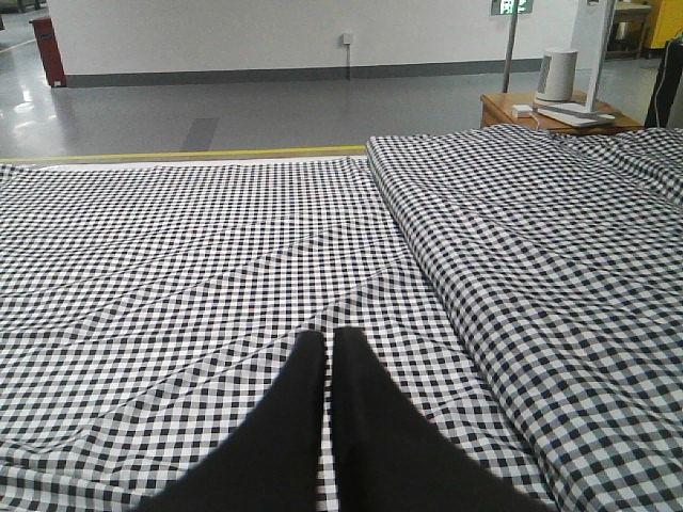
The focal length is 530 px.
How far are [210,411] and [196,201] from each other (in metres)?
0.698

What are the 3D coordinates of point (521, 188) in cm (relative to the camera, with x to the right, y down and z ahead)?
(39.8, -9.7, 110.2)

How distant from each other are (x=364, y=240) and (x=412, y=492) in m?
1.033

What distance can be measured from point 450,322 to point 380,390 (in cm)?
76.6

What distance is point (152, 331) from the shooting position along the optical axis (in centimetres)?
84.3

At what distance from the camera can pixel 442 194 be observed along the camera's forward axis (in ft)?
3.637

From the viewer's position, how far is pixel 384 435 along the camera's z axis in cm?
7.5

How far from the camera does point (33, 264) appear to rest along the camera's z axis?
1042mm

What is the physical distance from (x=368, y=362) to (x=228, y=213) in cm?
115.3

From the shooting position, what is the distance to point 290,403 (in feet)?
0.277

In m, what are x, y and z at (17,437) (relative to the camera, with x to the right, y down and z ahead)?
(-0.386, 0.251, 0.656)

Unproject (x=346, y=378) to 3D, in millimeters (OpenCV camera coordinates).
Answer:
(3, 25, 94)

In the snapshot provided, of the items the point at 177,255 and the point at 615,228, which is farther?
the point at 177,255

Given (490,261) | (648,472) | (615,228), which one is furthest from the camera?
(615,228)

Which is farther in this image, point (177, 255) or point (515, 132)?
point (515, 132)

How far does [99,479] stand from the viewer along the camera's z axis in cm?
58.3

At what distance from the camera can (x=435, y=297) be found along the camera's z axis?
0.901m

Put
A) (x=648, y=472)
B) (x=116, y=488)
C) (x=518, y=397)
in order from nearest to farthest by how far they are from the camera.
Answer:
1. (x=648, y=472)
2. (x=116, y=488)
3. (x=518, y=397)

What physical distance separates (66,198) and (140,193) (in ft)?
0.578

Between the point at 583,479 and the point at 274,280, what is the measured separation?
0.589 meters

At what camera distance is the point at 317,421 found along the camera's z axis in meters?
0.079

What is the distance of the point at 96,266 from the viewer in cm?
103.2

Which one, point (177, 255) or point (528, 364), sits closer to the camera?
point (528, 364)
